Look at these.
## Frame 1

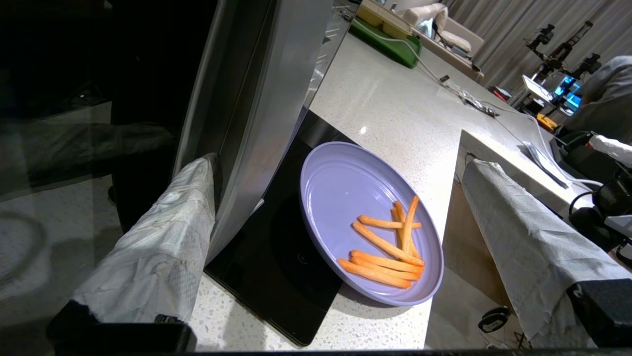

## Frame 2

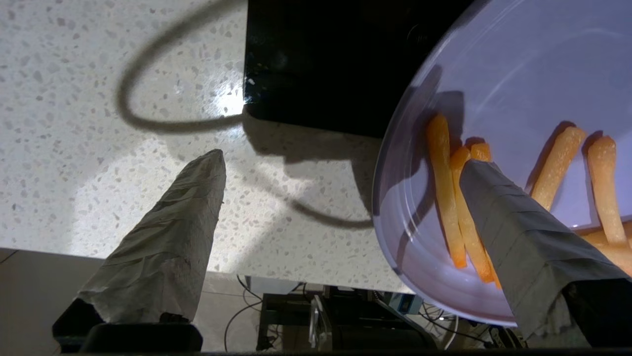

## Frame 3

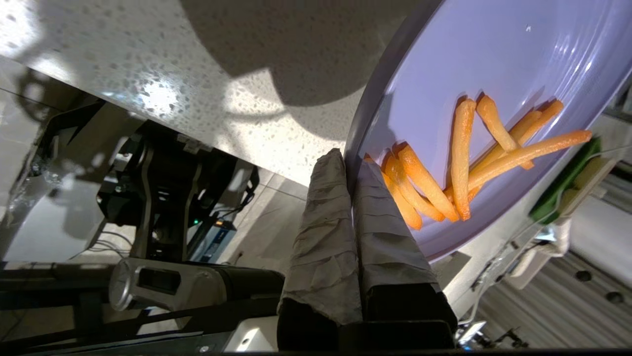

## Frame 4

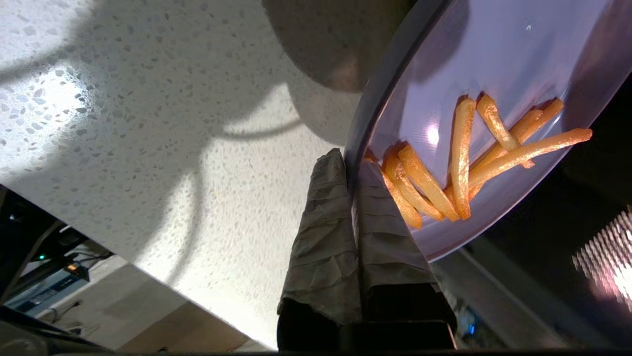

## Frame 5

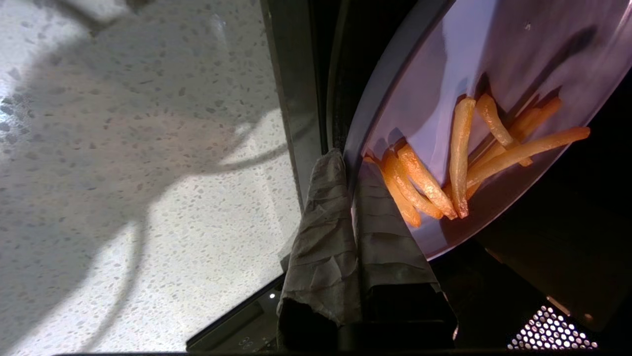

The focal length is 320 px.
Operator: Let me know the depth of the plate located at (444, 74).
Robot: 0.140m
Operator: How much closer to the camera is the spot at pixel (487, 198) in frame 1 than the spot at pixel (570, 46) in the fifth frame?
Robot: 0.064m
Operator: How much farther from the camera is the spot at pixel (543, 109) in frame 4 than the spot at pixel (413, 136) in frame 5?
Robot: 0.041m
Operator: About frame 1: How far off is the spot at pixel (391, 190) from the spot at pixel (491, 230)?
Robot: 0.323m
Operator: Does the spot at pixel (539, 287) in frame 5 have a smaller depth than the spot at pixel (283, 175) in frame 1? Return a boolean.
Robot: true
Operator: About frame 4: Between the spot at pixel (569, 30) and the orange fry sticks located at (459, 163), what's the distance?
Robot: 0.084m
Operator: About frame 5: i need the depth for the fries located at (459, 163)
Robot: 0.173m
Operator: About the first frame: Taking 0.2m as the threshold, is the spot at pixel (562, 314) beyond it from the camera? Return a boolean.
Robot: false
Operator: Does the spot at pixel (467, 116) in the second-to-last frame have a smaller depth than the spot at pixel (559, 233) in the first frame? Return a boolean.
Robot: false
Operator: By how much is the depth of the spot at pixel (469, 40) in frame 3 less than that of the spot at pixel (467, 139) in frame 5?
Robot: 0.034m
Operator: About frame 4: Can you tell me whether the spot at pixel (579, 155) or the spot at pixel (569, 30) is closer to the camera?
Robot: the spot at pixel (569, 30)
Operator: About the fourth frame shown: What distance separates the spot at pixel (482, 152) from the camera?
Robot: 0.192m
